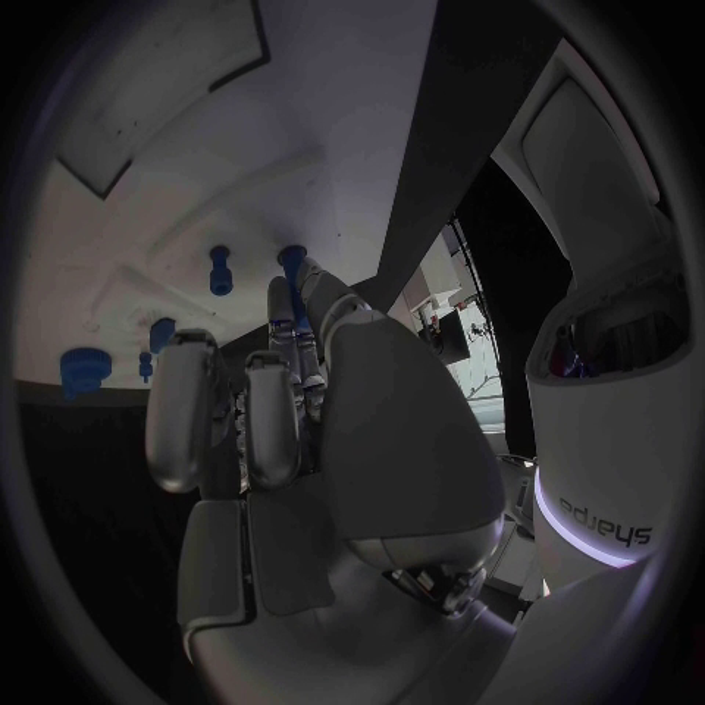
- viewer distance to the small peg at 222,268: 9.5 centimeters
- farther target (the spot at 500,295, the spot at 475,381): the spot at 475,381
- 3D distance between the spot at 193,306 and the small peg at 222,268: 6.6 centimeters
